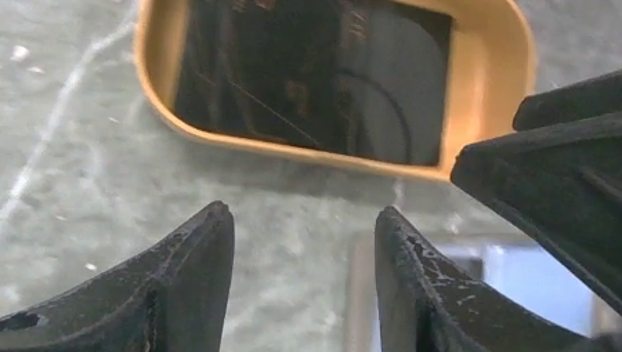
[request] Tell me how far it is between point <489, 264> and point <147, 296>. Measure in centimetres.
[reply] ~26.9 cm
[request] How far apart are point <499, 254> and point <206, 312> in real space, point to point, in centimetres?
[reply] Looks like 25.0 cm.
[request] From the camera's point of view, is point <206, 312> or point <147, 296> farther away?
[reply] Point <206, 312> lies farther out.
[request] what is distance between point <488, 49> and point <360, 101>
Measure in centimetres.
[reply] About 8.0 cm, straight-line.
